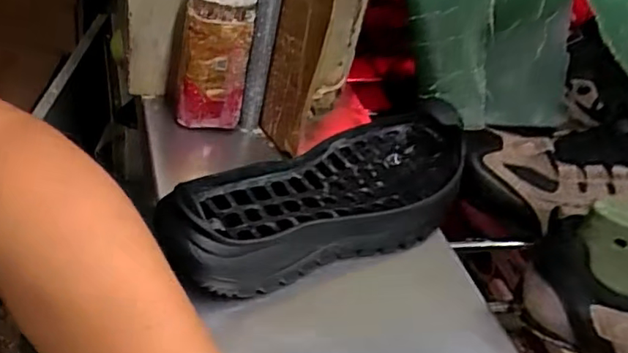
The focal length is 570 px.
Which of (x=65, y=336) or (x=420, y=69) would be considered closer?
(x=65, y=336)

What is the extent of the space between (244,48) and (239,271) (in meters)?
0.216

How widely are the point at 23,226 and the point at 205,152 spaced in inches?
12.86

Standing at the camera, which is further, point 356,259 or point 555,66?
point 555,66

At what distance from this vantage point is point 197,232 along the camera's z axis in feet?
1.234

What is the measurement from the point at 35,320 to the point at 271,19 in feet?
1.128

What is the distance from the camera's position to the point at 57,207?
0.807 ft

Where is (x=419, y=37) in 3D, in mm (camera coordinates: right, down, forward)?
(94, -135, 598)

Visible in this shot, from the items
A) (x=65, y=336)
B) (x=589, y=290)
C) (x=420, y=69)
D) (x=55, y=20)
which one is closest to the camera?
(x=65, y=336)

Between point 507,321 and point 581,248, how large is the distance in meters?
0.089

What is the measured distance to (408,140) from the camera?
57.3 centimetres

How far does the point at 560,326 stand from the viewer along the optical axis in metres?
0.484

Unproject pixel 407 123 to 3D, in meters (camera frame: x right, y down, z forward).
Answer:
(0.081, -0.050, 0.581)

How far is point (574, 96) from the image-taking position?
64.0 centimetres

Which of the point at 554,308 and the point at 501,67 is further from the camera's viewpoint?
the point at 501,67

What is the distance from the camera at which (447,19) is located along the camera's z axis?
0.590 m

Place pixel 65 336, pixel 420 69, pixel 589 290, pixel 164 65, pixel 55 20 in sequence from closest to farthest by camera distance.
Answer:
pixel 65 336 < pixel 589 290 < pixel 164 65 < pixel 420 69 < pixel 55 20

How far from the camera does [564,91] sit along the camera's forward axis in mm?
639

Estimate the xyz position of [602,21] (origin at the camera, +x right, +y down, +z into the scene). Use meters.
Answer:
(0.255, -0.142, 0.607)

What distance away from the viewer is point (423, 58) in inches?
23.74

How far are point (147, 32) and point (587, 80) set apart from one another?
0.426 meters

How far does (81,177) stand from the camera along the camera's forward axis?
10.20 inches

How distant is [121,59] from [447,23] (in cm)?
46.7
